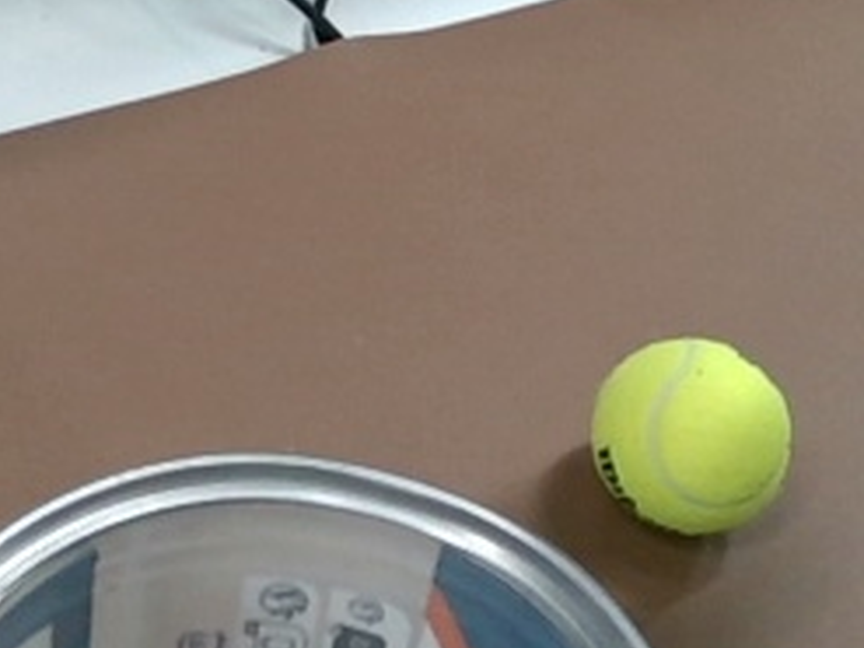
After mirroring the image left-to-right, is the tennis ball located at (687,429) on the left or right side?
left
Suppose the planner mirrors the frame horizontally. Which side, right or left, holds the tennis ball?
left
